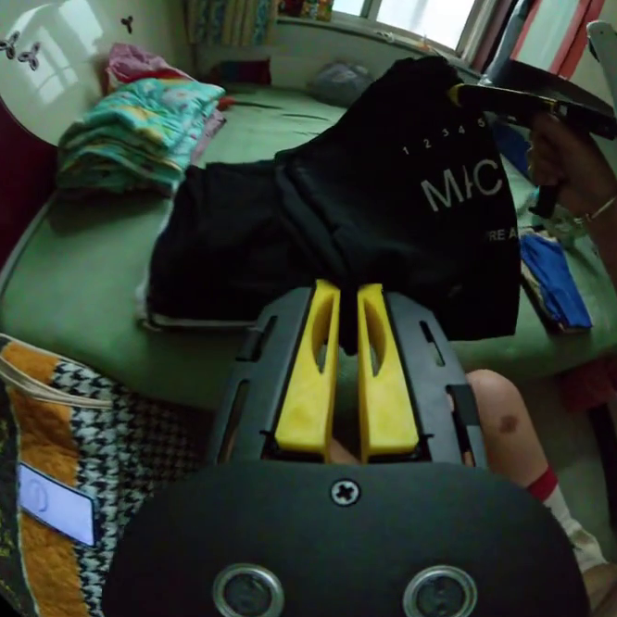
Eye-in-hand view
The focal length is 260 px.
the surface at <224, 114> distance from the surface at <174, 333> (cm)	135.0
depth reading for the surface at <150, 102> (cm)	73.8
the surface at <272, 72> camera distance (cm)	154.2
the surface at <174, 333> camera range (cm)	52.3
